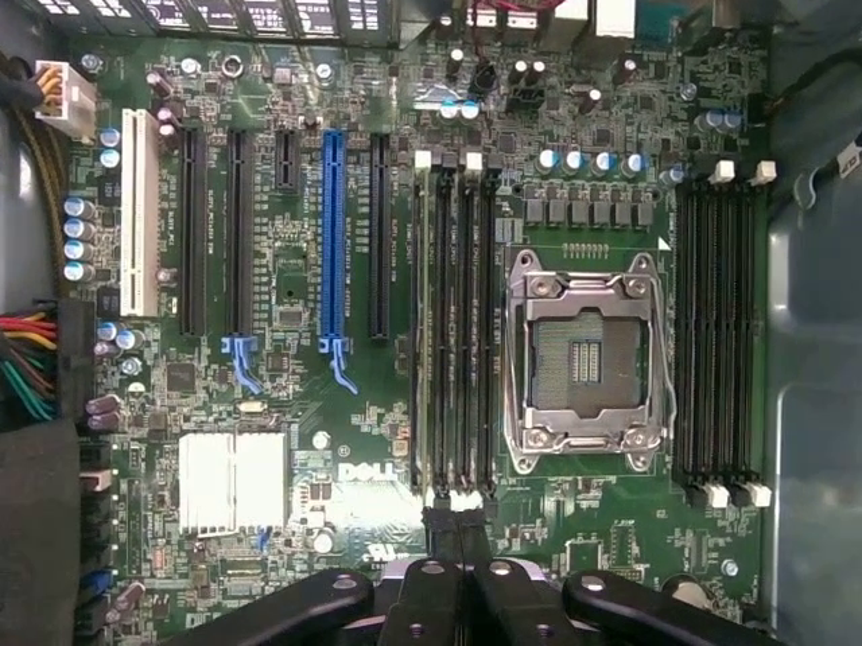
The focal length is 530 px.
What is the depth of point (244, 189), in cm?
23.4
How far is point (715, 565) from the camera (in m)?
0.26
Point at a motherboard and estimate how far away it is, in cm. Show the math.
Position in the image: (391, 281)
Opposite edges: (98, 341), (761, 334)
Size in the image = sqrt((761 - 98)^2 + (341 - 334)^2) = 663 px
Real size ≈ 30.4 cm
Depth = focal length * real size / size in the image = 530 * 30.4 / 663 = 24.3 cm
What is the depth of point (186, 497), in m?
0.23
